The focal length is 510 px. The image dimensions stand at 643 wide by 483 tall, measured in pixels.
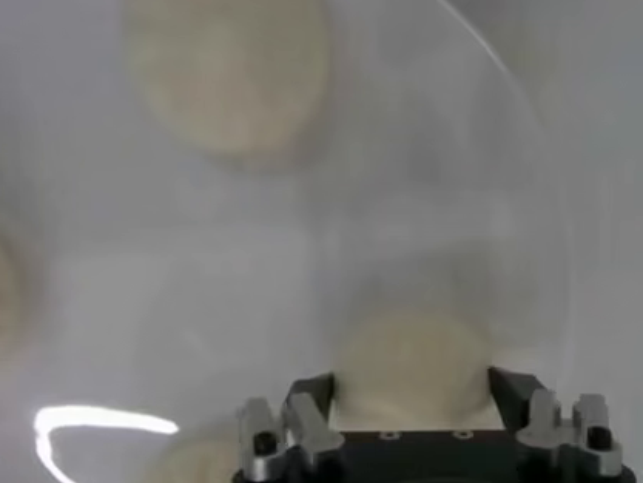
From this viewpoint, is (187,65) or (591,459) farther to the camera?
(187,65)

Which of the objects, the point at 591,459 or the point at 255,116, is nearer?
the point at 591,459

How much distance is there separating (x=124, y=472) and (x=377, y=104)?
193 mm

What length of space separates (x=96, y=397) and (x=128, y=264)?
2.24 inches

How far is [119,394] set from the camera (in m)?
0.22

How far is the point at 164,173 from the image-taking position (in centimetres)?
22.2

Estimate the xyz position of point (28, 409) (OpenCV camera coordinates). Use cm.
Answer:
(-11.7, 6.8, 21.8)

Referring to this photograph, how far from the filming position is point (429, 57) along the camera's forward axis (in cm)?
22.3

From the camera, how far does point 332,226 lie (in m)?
0.23

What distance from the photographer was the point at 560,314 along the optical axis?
0.814 ft

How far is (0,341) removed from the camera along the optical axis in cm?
21.3

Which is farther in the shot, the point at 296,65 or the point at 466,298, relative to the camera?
the point at 466,298

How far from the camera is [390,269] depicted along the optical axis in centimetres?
23.6

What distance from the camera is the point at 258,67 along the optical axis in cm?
21.7

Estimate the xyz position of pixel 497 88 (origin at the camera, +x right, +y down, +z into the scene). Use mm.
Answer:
(80, -69, 225)

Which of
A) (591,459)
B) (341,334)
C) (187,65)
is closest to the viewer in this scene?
(591,459)

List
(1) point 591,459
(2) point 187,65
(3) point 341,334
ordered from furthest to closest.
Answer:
(3) point 341,334 → (2) point 187,65 → (1) point 591,459

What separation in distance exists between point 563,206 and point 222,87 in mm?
171

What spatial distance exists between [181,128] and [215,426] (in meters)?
0.13

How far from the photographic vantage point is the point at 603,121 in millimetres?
251

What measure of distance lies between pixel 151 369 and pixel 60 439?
0.146 feet

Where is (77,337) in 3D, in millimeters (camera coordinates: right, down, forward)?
(-98, 39, 220)

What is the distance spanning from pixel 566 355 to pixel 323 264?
0.14 m
